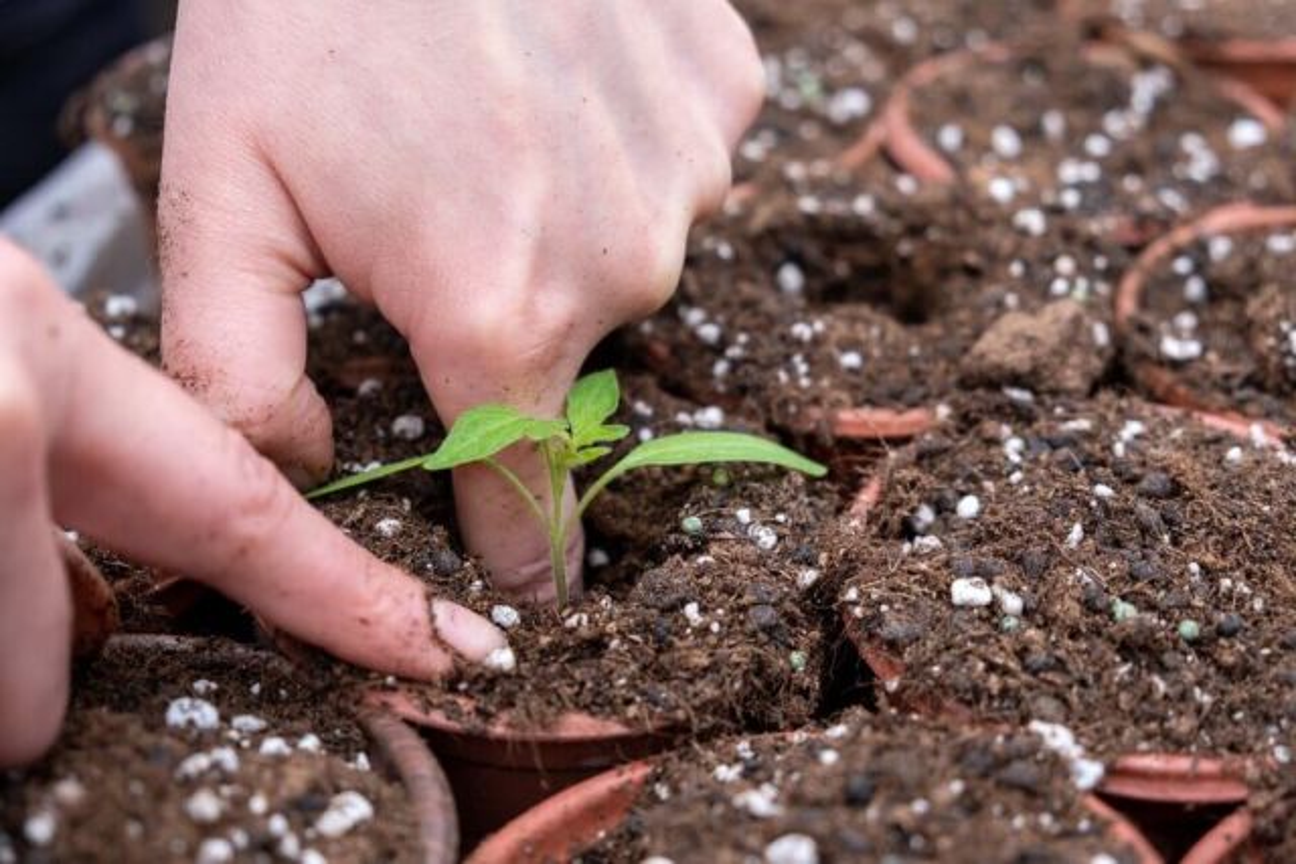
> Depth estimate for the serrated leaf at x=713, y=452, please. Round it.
31 cm.
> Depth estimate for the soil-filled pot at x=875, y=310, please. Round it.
41 cm.
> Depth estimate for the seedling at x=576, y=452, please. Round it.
31 cm.
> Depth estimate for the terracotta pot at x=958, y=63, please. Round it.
49 cm.
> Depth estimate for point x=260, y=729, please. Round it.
29 cm.
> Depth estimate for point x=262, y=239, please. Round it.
30 cm.
